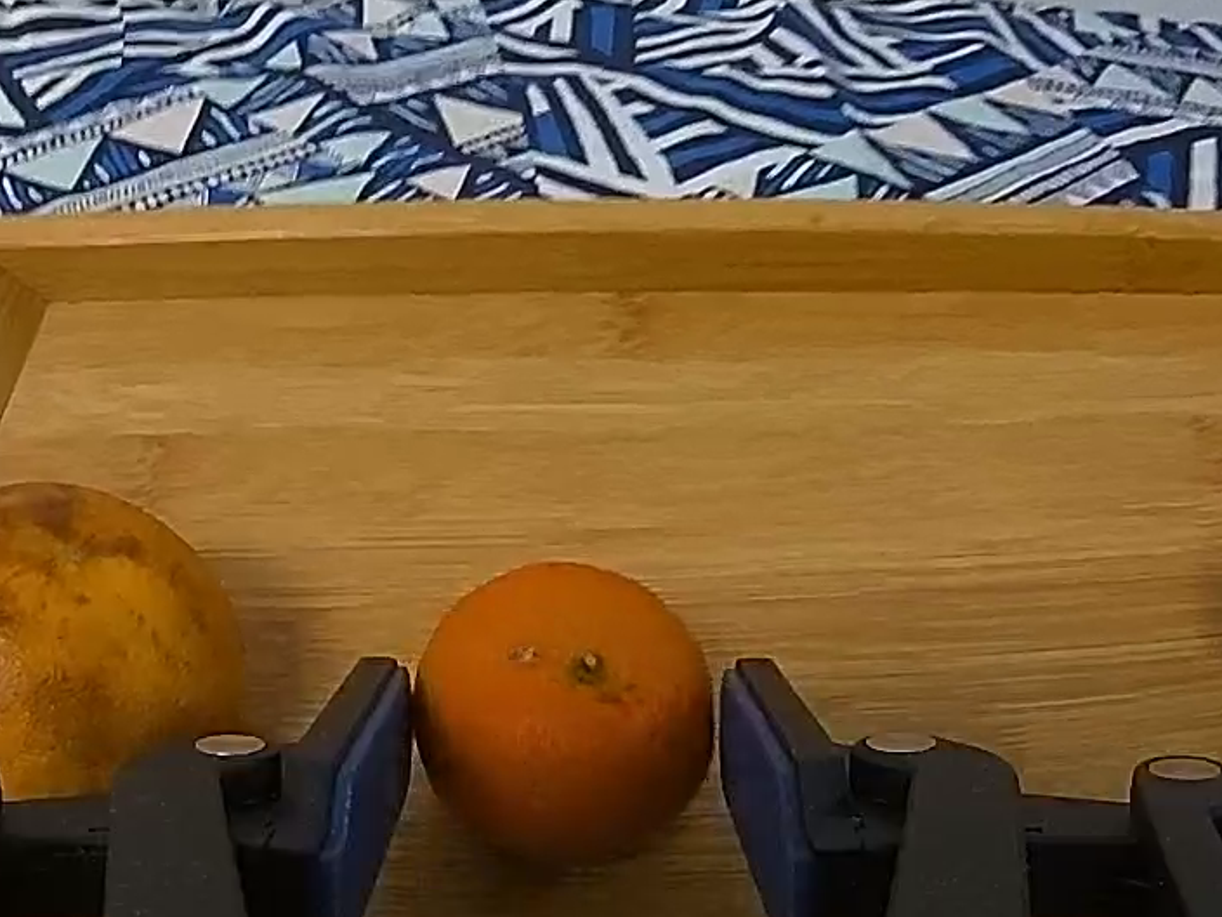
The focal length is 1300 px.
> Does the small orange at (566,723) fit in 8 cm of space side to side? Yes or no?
yes
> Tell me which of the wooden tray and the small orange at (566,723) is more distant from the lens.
the wooden tray
